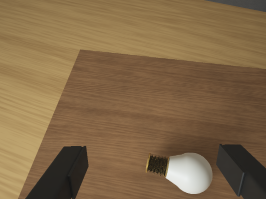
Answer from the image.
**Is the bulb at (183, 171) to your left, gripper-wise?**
nope

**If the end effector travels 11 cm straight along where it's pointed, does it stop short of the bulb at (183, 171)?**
nope

